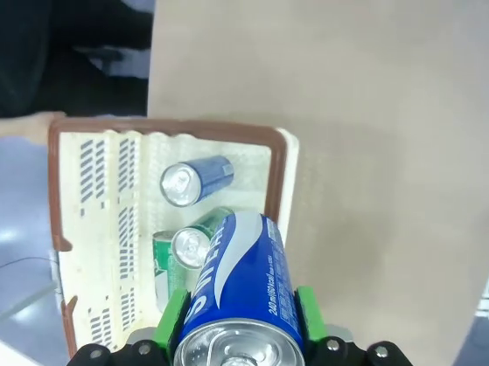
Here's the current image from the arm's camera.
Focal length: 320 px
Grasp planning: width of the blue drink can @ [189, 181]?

0.045 metres

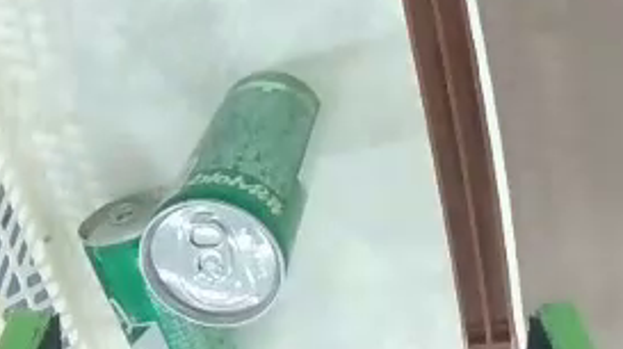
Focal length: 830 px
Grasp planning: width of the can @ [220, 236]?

0.046 metres

